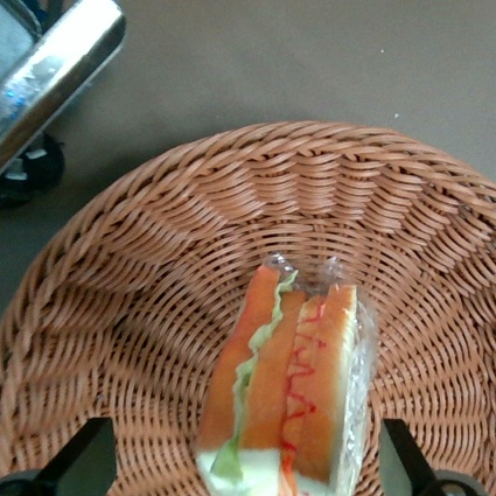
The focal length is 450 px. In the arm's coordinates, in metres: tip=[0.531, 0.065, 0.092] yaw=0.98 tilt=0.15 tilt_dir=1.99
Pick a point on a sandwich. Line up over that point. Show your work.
Sandwich: pixel (288, 414)
Going straight down, the gripper lands at: (250, 431)
Gap right in the image ≈ 0.012 m
Gap up in the image ≈ 0.014 m
Image right, in the arm's axes = (cos(yaw), sin(yaw)) = (cos(0.98), sin(0.98)) = (0.557, 0.830)
Image up, in the arm's axes = (-sin(yaw), cos(yaw)) = (-0.830, 0.557)
Move = gap right · image right + gap up · image up = 0.012 · (0.557, 0.830) + 0.014 · (-0.830, 0.557) = (-0.005, 0.018) m
Target = tip + move = (0.531, 0.065) + (-0.005, 0.018) = (0.526, 0.083) m
Distance to move = √((-0.005)² + 0.018²) = 0.019 m
Lined up already (within 0.02 m)? 0.019 < 0.02, so yes
